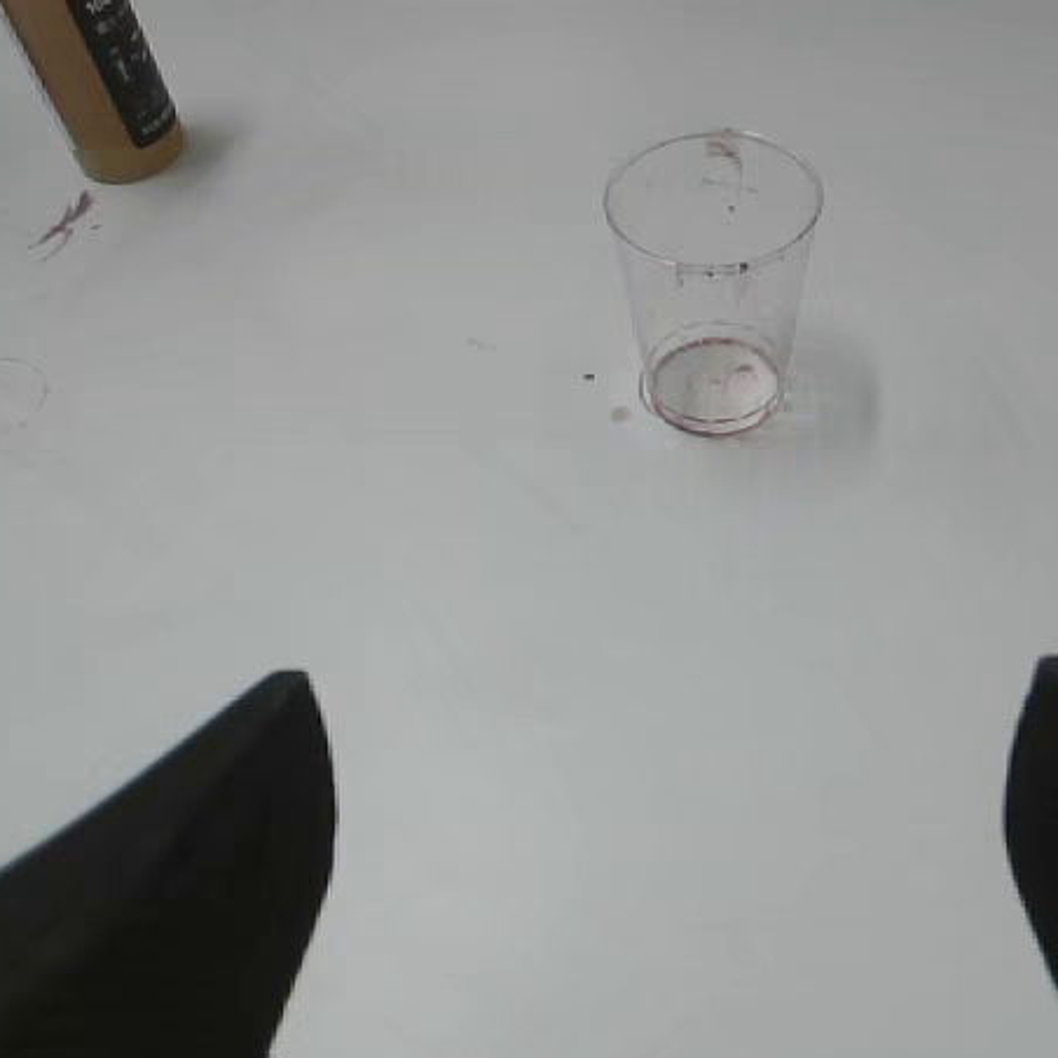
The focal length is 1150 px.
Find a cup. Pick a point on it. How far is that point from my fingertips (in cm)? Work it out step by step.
Where the fingertips would meet: pixel (677, 760), depth: about 12.1 cm
Cup: pixel (712, 211), depth: about 42.1 cm
Ahead = object depth - fingertip depth = 42.1 - 12.1 = 30.0 cm
Right of the fingertips: about 1.0 cm
Down from the fingertips: about -13.8 cm
Straight-line distance = sqrt(ahead^2 + right^2 + down^2) = sqrt(30.0^2 + 1.0^2 + (-13.8)^2) = 33.0 cm
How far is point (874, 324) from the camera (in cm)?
46.0
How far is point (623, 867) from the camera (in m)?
0.336
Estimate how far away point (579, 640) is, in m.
0.381
